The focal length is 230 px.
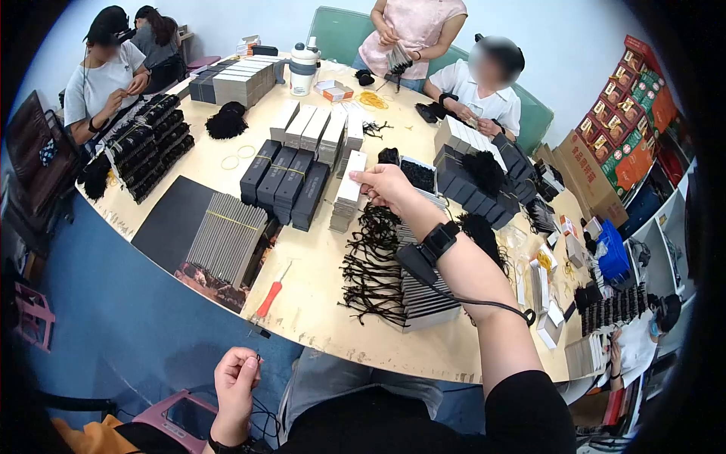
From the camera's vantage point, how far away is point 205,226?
0.313 m

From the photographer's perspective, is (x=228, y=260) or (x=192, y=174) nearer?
(x=228, y=260)

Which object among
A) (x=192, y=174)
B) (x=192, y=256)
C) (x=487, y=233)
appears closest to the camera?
(x=192, y=256)

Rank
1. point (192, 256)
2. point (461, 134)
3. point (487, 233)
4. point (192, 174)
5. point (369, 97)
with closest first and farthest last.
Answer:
point (192, 256) → point (192, 174) → point (487, 233) → point (461, 134) → point (369, 97)

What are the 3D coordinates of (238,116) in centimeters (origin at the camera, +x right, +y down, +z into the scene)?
(-30.2, -30.0, 53.6)

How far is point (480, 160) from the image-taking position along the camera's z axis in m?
0.533

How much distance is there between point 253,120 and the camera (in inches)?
22.46

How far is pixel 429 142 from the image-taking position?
70.7 centimetres

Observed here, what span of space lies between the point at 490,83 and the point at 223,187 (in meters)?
1.144

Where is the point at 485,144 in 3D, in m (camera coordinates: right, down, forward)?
(0.433, -0.258, 0.608)

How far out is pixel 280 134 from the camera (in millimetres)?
422

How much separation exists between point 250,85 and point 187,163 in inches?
11.52

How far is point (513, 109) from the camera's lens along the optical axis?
816mm

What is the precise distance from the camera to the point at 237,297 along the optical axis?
0.339 metres

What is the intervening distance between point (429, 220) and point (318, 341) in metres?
0.252

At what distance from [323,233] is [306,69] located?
55.1cm

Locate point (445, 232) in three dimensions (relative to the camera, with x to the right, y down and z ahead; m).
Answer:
(0.135, 0.010, 0.301)

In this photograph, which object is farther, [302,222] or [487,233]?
[487,233]

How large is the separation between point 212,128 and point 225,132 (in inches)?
1.68

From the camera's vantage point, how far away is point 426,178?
56.3 centimetres

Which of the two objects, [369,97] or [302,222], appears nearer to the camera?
[302,222]

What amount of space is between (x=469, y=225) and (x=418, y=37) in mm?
839

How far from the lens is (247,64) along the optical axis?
1.906ft
